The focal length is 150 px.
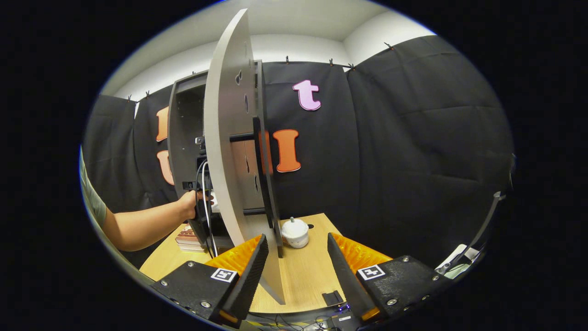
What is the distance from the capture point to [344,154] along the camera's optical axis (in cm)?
77.5

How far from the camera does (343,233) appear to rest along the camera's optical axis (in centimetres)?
87.3

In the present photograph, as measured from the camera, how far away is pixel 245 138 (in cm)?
13.5

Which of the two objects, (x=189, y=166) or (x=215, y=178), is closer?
(x=215, y=178)

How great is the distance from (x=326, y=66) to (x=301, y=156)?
653 millimetres

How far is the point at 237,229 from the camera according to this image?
0.391ft

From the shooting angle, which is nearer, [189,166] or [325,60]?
[189,166]

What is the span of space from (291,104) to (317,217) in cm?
69.9

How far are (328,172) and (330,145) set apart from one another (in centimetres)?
16.5

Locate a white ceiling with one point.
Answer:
(294, 23)

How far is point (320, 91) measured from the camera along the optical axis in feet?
2.27

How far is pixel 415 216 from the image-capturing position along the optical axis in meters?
0.50

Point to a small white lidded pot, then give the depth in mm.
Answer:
(294,233), 492 mm

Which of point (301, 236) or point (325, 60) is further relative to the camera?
point (325, 60)

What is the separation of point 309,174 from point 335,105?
1.496ft

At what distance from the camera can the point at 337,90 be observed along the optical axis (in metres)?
0.71

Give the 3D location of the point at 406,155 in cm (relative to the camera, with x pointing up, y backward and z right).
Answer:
(7.5, -54.6, 52.6)

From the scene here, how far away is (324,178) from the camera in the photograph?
77.9 centimetres

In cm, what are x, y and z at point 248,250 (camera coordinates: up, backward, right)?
(-8.1, -10.7, -4.0)

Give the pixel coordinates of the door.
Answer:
(227, 151)

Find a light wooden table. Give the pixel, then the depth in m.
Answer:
[308,271], 0.382 m
